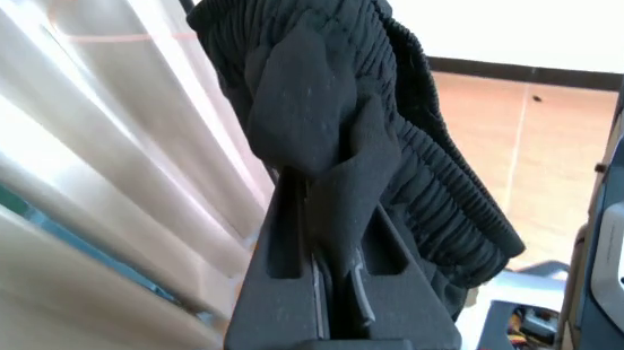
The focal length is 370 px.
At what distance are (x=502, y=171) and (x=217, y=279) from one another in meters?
1.13

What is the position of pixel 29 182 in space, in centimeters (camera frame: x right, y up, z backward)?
(-51.6, -1.4, -64.0)

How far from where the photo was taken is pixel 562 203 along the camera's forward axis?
128.3cm

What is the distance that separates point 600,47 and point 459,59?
499 mm

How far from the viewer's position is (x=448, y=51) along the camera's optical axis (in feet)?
5.62

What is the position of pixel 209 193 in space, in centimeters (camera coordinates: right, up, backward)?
(-32.5, -6.0, -115.0)

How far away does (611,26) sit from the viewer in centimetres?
132.9

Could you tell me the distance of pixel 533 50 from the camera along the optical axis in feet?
4.99

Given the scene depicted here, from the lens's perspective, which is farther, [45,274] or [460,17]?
[460,17]

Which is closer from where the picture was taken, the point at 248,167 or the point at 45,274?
the point at 45,274

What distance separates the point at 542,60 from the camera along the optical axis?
5.050 feet

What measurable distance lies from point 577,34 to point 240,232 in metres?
1.43

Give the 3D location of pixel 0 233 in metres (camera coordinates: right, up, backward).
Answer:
(-0.558, -0.105, -0.621)

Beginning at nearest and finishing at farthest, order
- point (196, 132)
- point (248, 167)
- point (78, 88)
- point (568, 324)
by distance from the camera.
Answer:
point (568, 324)
point (78, 88)
point (196, 132)
point (248, 167)

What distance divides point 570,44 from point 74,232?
5.700 ft

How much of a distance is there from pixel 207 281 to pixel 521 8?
1.51 meters

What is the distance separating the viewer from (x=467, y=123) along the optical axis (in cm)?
158.1

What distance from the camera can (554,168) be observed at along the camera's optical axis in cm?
136.5

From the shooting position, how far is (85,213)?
756 mm

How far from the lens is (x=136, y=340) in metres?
1.02

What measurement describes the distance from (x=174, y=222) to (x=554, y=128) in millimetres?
1432

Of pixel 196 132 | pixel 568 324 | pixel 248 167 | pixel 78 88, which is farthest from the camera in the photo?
pixel 248 167

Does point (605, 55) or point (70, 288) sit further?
point (605, 55)
